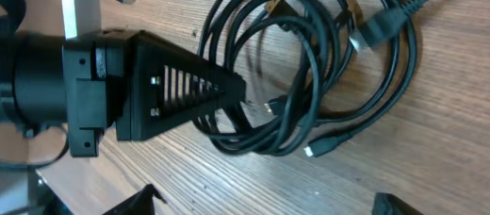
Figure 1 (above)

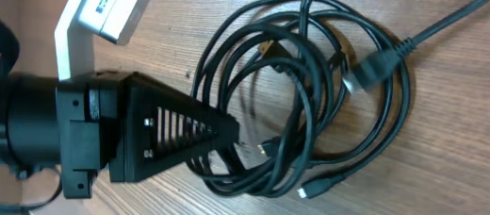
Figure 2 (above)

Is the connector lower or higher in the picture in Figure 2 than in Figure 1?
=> Lower
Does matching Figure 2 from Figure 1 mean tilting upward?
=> Yes
